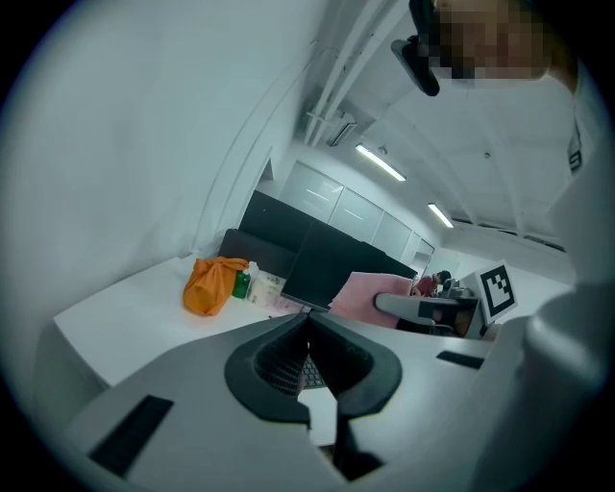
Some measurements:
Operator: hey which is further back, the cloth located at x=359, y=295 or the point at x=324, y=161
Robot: the point at x=324, y=161
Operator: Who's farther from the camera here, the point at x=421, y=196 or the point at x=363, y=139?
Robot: the point at x=421, y=196
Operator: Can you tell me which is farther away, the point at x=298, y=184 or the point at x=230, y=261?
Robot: the point at x=298, y=184
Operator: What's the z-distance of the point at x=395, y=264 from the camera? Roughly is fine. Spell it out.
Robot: fifty-seven centimetres
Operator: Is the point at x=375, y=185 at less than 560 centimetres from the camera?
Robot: yep
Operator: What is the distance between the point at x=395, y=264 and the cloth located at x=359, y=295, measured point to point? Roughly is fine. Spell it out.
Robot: forty-nine centimetres
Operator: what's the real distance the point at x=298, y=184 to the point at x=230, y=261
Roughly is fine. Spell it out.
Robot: two hundred seventy-five centimetres
